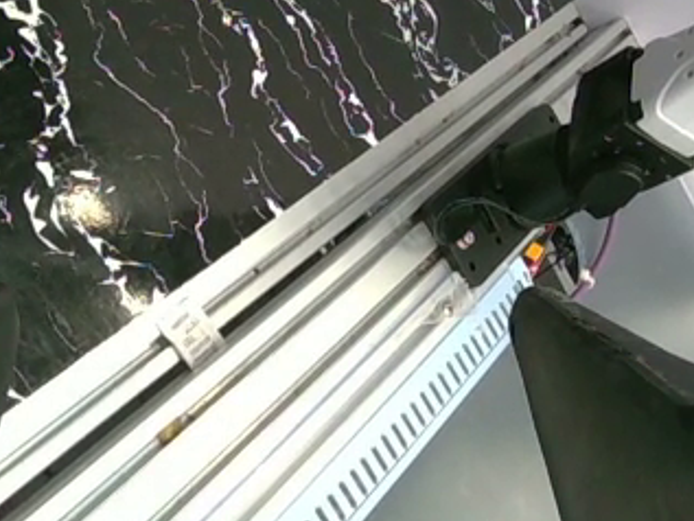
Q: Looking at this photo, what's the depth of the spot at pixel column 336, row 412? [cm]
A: It's about 51.4 centimeters away.
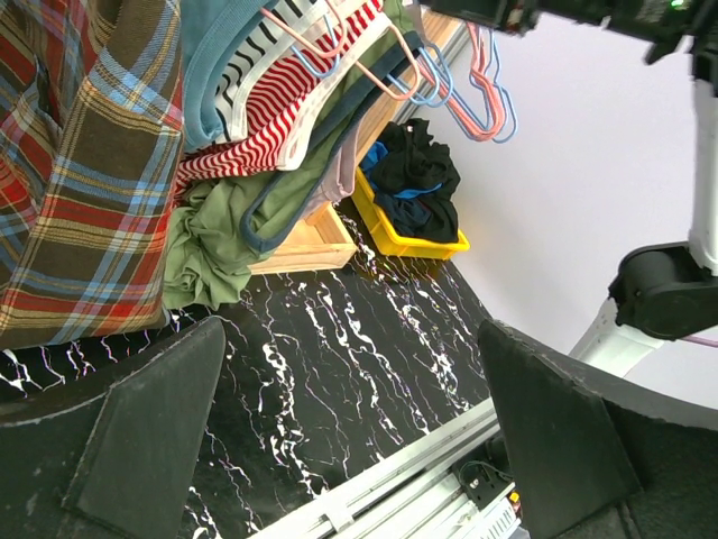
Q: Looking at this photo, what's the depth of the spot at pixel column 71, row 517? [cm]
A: It's about 7.1 centimeters away.
